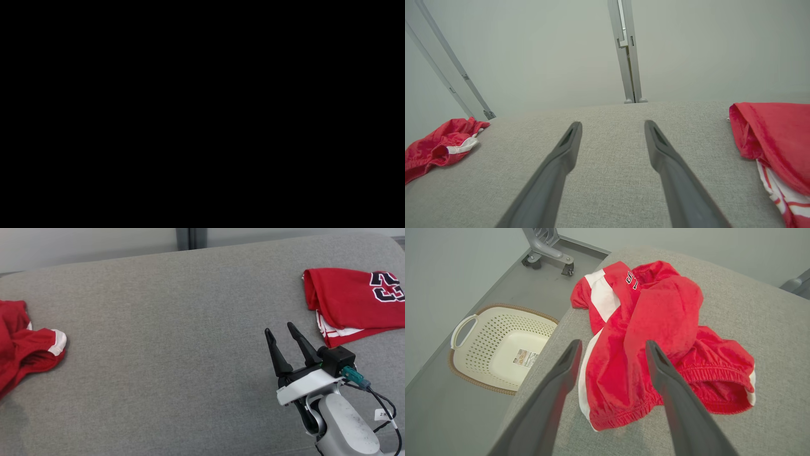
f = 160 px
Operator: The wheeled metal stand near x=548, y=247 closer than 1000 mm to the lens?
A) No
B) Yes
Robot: B
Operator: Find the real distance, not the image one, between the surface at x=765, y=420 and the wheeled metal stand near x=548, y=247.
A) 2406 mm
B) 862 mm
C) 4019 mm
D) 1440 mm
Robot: B
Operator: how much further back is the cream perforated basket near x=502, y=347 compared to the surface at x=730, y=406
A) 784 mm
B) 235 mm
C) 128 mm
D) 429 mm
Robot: D
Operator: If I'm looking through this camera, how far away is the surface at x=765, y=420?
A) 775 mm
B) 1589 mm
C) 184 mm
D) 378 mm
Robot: C
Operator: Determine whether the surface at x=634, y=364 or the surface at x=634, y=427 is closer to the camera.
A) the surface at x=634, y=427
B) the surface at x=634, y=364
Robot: B
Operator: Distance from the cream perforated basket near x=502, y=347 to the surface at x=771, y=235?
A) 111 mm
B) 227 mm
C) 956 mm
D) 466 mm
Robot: C
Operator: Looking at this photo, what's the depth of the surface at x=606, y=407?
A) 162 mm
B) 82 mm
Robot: A
